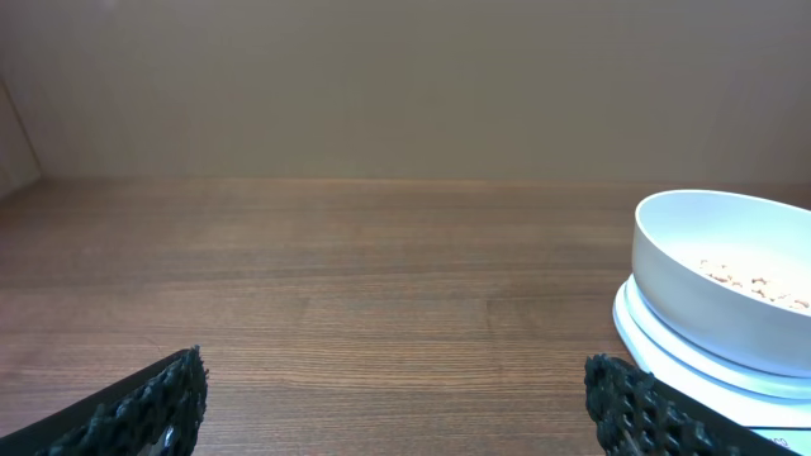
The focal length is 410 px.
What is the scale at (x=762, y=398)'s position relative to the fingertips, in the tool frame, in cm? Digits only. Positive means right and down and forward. [22.6, 13.8, 11.5]
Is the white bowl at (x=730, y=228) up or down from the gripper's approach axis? down
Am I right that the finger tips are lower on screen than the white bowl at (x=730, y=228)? yes
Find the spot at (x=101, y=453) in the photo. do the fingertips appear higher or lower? higher
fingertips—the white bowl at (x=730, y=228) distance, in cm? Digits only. 37.5
